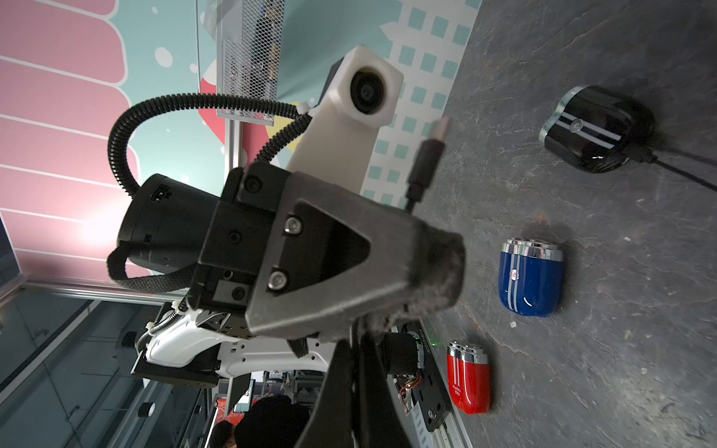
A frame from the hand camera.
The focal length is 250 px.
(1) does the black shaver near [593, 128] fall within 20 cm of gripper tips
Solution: no
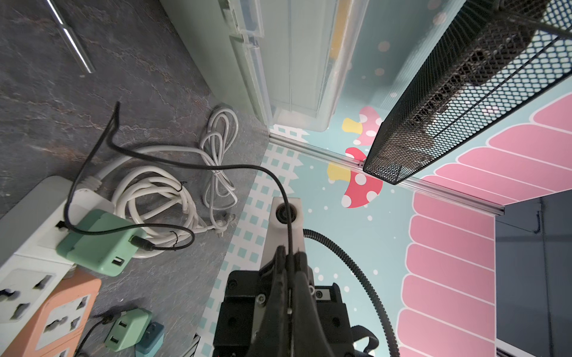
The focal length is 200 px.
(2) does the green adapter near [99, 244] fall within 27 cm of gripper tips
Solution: yes
